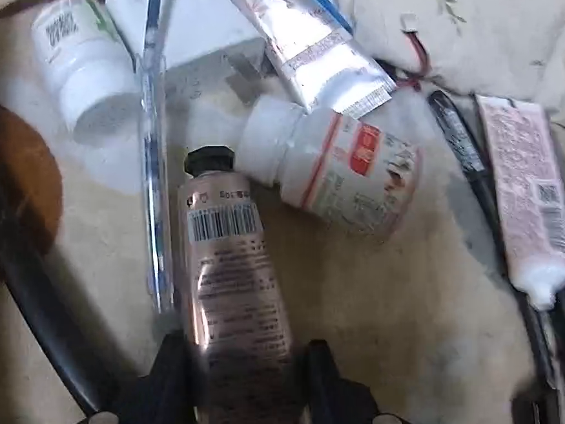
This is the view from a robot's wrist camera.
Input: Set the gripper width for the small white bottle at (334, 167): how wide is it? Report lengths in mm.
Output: 32 mm
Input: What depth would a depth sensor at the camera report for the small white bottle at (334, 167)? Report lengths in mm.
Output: 111 mm
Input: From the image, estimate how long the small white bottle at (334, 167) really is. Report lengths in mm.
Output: 54 mm
